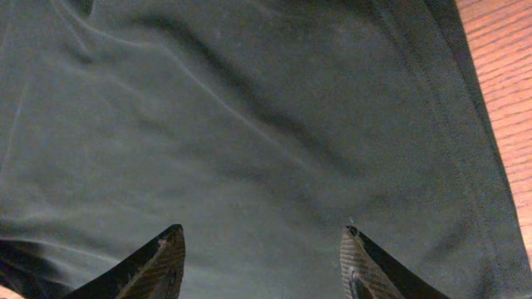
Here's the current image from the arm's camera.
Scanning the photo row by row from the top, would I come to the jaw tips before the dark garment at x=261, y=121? No.
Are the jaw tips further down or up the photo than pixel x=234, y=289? Up.
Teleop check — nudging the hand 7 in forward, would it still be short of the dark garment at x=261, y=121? No.
